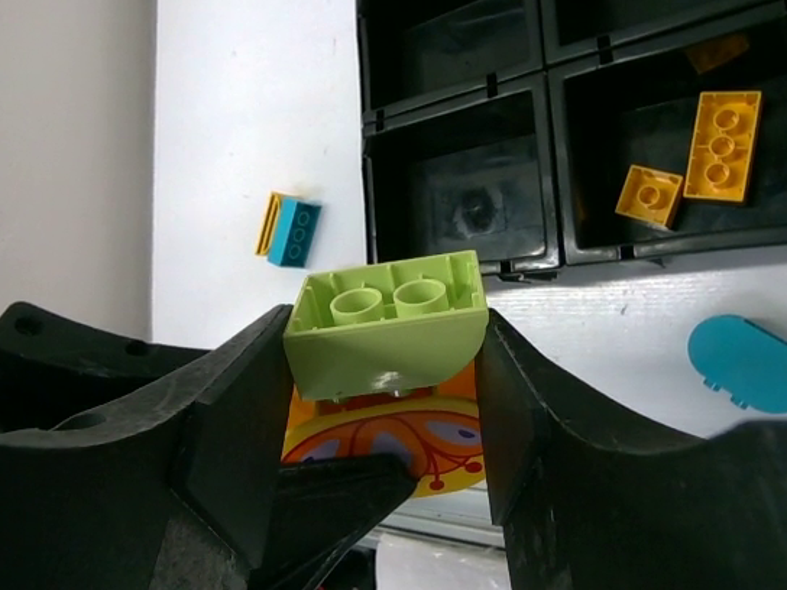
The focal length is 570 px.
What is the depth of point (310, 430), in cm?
15.0
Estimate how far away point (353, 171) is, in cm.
52.2
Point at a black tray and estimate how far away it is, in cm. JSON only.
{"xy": [459, 171], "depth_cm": 45.6}
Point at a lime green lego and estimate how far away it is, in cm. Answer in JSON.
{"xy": [398, 326], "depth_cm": 13.2}
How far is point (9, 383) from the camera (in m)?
0.170
